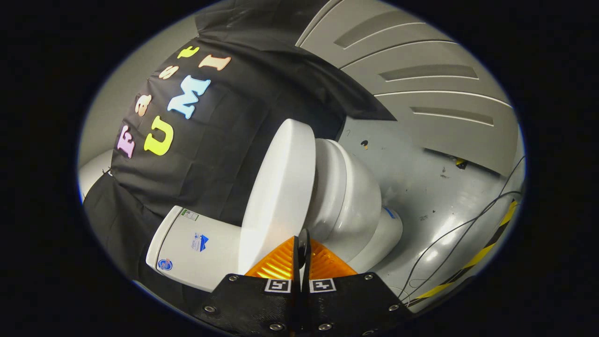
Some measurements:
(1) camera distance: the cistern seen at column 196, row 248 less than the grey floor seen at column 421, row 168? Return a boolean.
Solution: True
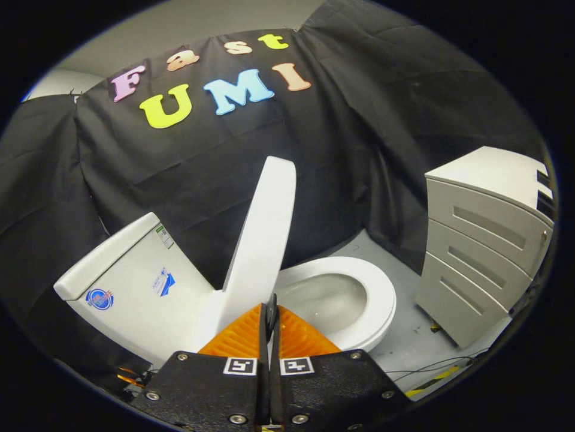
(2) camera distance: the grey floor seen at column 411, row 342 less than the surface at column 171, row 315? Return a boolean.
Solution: False
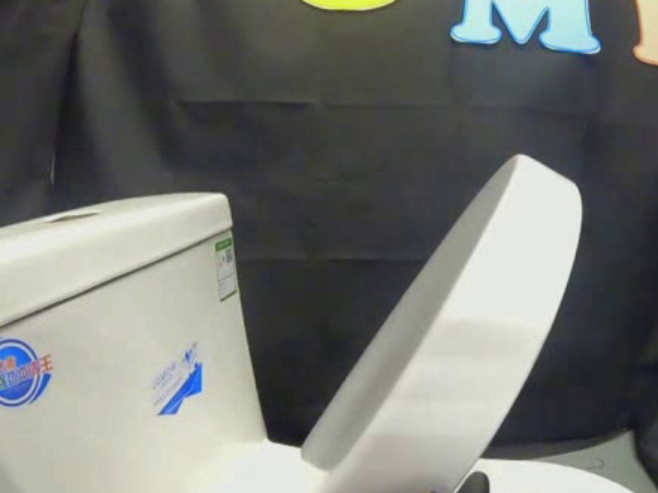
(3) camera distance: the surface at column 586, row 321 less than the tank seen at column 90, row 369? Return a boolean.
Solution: False
